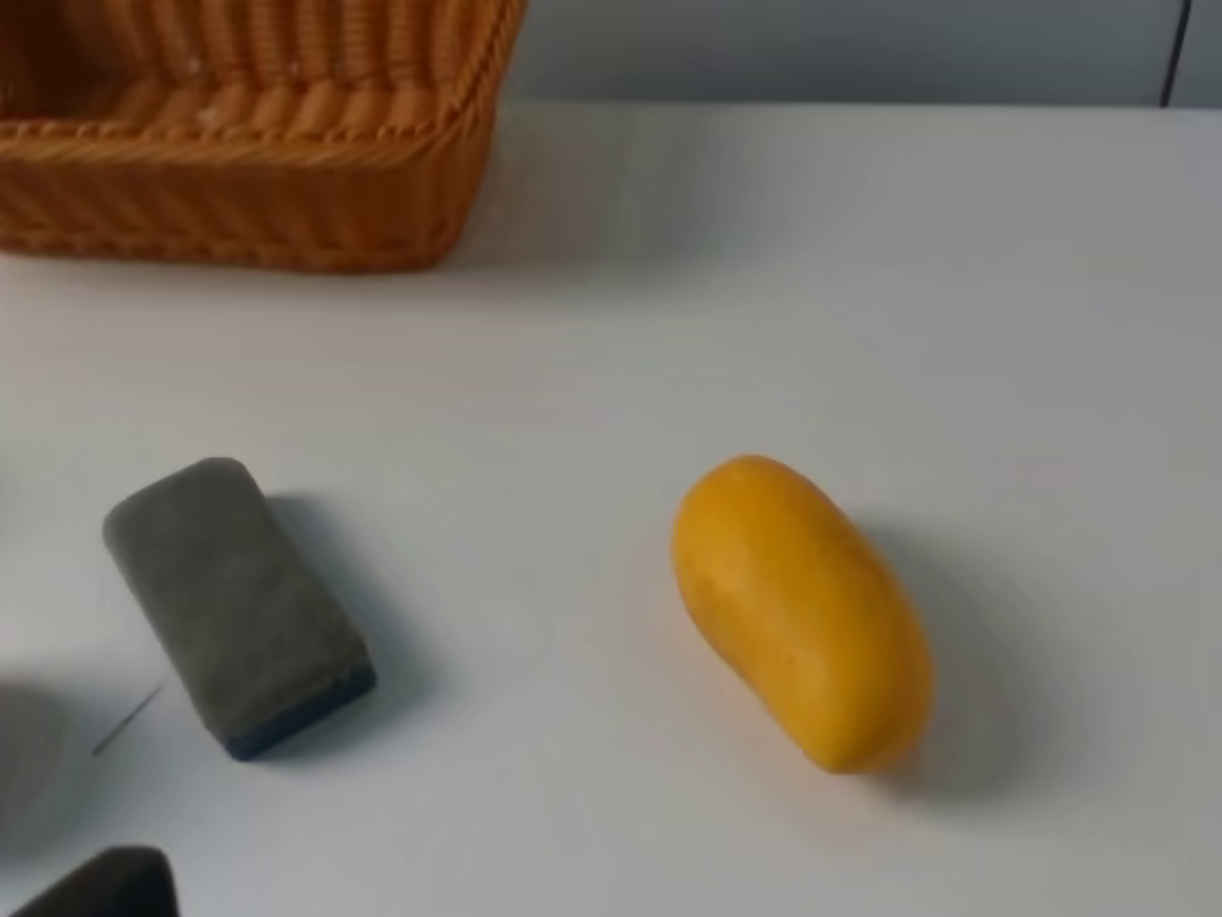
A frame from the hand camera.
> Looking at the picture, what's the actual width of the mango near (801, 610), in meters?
About 0.055 m across.
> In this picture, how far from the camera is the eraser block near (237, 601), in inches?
Close to 17.5 in.
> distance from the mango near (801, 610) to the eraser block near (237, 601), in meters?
They're about 0.186 m apart.
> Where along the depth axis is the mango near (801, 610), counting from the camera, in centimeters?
About 39.2 cm from the camera.
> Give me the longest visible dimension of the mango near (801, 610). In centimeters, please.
around 10.6 cm
